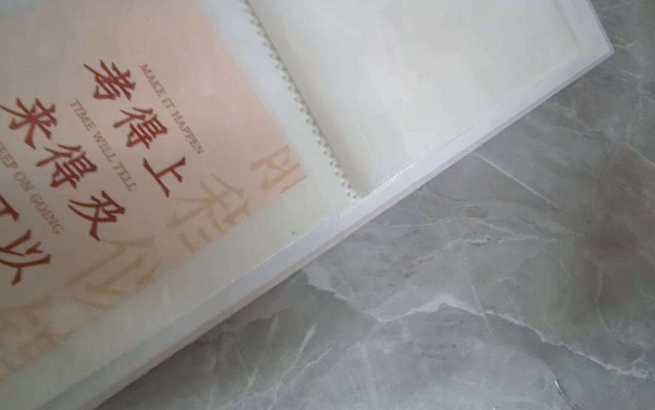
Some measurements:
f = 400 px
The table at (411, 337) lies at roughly 181 mm from the camera.
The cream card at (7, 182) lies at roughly 143 mm from the camera.
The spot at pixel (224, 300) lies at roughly 157 mm from the camera.
